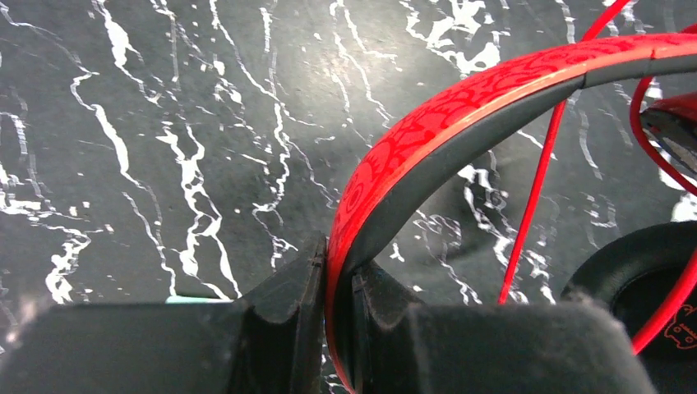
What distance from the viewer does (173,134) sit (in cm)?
25.1

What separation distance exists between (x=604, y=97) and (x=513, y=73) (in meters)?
0.214

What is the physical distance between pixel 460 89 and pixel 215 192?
0.206 metres

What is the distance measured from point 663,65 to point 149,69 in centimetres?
26.7

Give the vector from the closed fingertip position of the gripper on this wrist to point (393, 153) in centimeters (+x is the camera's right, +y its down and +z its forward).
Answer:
(1.6, -3.1, -5.1)

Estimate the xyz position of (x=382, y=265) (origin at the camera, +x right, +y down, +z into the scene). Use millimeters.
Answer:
(31, 51, 277)

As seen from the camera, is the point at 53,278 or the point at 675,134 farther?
the point at 53,278

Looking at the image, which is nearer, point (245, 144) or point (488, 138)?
point (488, 138)

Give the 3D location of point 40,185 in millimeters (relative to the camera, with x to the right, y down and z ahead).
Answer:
(-221, -11, 258)

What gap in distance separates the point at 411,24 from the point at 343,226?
18.8 cm

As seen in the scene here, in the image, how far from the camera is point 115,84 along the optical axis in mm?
242

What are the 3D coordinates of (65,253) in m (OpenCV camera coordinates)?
(-0.213, 0.041, 0.270)

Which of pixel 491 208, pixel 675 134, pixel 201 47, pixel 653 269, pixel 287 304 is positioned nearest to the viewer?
pixel 287 304

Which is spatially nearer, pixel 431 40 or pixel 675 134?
pixel 675 134

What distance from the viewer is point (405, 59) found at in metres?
0.241

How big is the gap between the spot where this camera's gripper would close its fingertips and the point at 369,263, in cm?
4.4

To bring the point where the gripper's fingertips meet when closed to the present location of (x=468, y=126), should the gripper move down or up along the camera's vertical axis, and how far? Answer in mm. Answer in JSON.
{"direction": "up", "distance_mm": 36}

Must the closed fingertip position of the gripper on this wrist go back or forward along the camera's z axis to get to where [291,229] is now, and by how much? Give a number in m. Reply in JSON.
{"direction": "forward", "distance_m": 0.119}

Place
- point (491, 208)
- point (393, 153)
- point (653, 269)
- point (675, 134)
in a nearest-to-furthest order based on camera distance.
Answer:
1. point (393, 153)
2. point (675, 134)
3. point (653, 269)
4. point (491, 208)

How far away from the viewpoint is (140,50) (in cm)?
23.7

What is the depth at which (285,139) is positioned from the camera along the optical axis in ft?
0.829

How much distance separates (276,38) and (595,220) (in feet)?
0.890

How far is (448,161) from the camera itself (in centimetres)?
9.2

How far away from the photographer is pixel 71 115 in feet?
0.808

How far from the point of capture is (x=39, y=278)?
0.275 meters

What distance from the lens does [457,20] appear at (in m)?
0.236

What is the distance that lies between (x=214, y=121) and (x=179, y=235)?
91 mm
